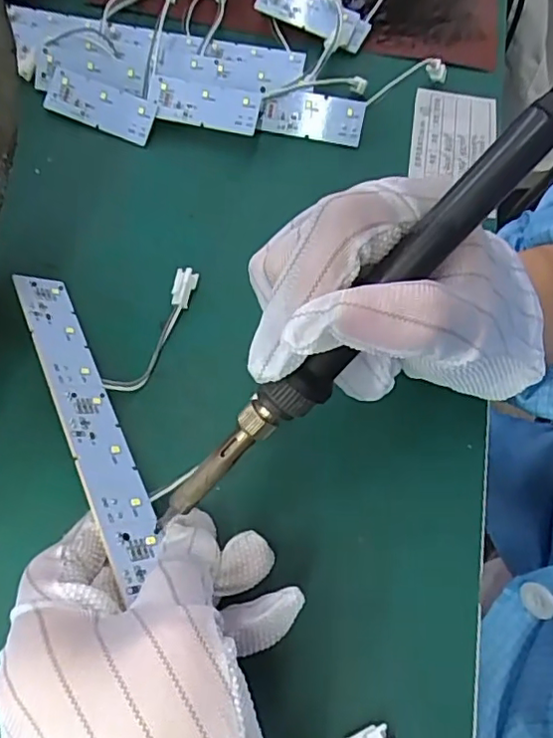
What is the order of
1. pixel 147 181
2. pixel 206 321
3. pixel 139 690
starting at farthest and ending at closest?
pixel 147 181 → pixel 206 321 → pixel 139 690

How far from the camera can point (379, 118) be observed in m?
0.357

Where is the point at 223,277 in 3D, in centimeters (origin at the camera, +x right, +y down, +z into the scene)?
(-2.9, -4.9, 31.6)

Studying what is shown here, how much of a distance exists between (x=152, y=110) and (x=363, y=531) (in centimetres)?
25.8

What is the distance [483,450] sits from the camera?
0.865ft

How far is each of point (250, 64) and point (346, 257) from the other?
24.5cm

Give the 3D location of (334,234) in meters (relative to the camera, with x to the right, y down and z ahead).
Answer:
(0.017, -0.039, 0.171)

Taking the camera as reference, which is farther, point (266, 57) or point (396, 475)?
point (266, 57)

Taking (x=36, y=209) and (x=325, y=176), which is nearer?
(x=36, y=209)

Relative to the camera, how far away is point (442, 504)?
255 mm

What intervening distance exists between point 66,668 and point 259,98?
29.6 cm

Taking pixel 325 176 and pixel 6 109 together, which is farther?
pixel 325 176

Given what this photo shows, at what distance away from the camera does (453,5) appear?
424 millimetres

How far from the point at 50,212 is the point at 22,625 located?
224 mm

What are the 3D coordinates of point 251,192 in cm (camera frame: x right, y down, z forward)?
(-1.4, -10.0, 33.4)

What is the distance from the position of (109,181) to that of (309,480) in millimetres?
204

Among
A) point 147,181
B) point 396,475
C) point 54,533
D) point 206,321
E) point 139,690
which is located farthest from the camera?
point 147,181

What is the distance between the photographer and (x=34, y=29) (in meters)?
0.363

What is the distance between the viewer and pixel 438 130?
35.9 centimetres

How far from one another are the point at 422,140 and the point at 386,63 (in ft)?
0.249

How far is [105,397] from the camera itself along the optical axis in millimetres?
255

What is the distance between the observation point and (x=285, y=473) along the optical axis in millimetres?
251

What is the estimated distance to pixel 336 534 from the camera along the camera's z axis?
244mm
